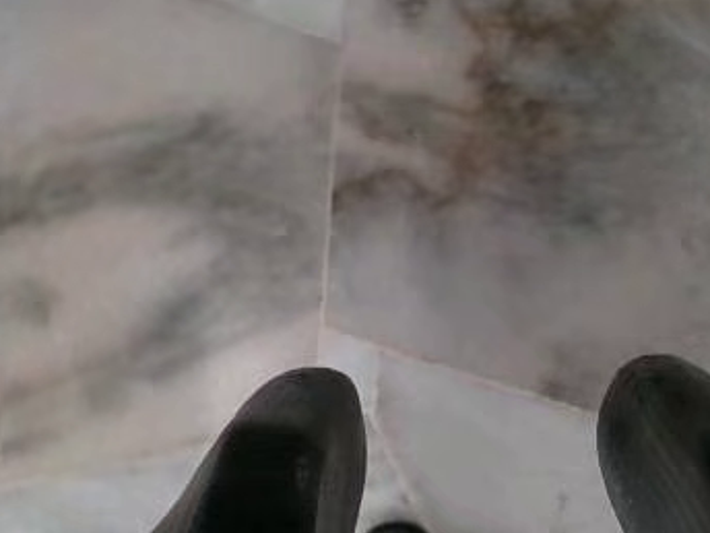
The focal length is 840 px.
- the surface at (x=170, y=131) camera depth: 70.3 cm
- depth to the surface at (x=186, y=34): 71.7 cm
- 3D distance between the surface at (x=209, y=273) and the surface at (x=170, y=131): 12.1 cm
- the surface at (x=131, y=63)–the surface at (x=616, y=124) distance: 39.9 cm
- line length the surface at (x=182, y=228) to the surface at (x=318, y=9): 21.3 cm
- camera range to the surface at (x=131, y=63): 71.5 cm
- the surface at (x=616, y=124) distance to camera: 69.0 cm
